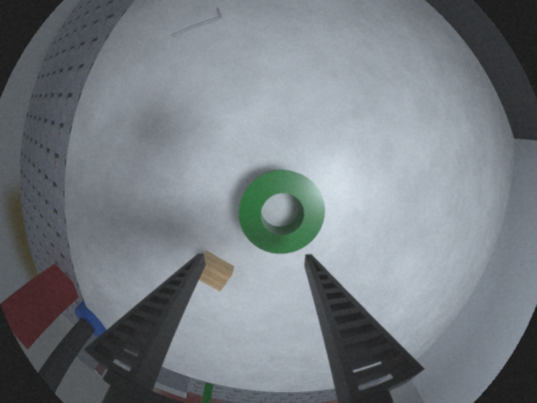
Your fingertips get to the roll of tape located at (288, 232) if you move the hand 2.4 centimetres to the right, 0.4 centimetres up and 3.2 centimetres forward.
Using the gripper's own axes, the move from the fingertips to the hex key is 5.7 centimetres to the left, 20.2 centimetres up and 5.5 centimetres forward.
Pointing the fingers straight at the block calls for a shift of 3.7 centimetres to the left and 3.4 centimetres down.
